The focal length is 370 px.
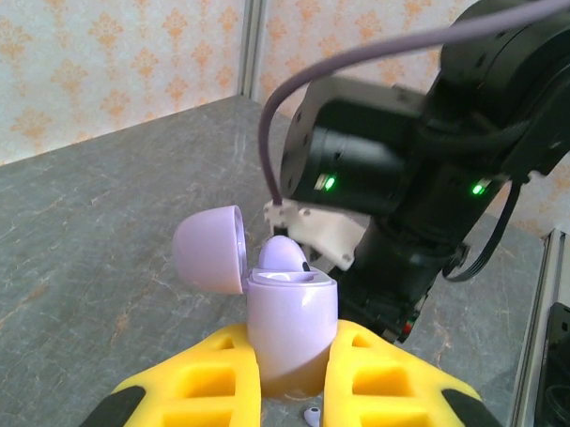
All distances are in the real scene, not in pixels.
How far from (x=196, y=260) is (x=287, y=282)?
0.066 ft

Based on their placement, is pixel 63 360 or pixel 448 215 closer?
pixel 448 215

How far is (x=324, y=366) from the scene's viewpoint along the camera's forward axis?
0.249 feet

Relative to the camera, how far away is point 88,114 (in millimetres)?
636

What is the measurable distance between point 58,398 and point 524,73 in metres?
0.40

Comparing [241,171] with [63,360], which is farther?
[241,171]

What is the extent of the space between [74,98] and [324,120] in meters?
0.58

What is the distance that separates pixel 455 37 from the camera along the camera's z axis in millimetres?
151

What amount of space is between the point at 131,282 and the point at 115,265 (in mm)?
34

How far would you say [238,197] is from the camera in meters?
0.57

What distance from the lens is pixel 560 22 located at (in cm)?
14.8

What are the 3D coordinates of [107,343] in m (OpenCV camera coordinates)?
(-0.172, 0.126, 0.357)

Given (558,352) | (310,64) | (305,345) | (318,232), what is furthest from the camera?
(310,64)

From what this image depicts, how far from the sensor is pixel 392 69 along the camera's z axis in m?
0.71

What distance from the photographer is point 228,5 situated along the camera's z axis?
30.23 inches

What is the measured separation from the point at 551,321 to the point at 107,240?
0.58 metres

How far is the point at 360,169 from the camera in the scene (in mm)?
185

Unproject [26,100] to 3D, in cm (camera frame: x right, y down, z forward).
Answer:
(-38.7, -16.9, 54.8)

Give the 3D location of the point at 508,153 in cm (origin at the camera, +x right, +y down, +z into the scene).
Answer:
(10.3, -2.8, 16.8)

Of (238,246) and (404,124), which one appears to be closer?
(238,246)

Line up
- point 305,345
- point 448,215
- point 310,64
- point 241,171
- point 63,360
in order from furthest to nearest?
point 310,64 > point 241,171 > point 63,360 > point 448,215 > point 305,345

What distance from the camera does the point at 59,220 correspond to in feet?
1.55

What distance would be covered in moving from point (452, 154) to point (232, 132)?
23.24 inches
